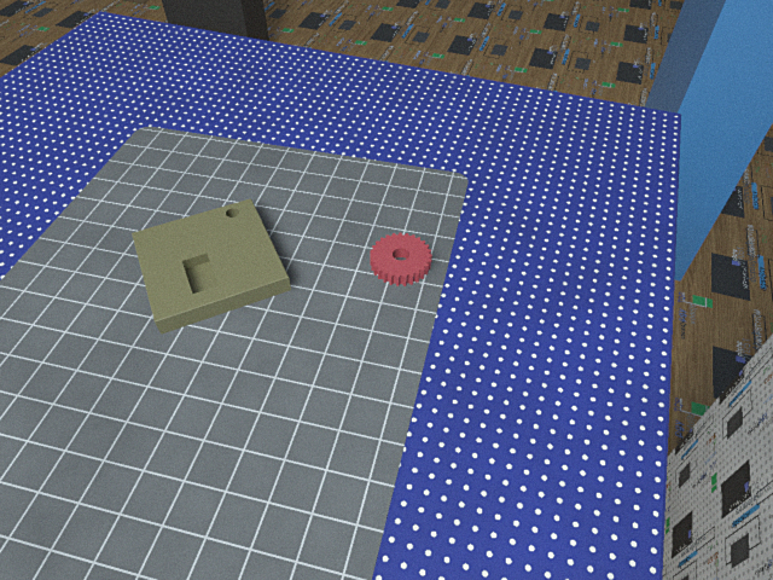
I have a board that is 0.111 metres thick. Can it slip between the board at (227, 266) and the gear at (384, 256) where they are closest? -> Nope.
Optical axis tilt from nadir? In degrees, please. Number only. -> 40
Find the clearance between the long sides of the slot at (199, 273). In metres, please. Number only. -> 0.017
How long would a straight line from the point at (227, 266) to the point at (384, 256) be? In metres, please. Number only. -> 0.107
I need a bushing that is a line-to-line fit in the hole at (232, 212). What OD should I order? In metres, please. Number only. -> 0.010
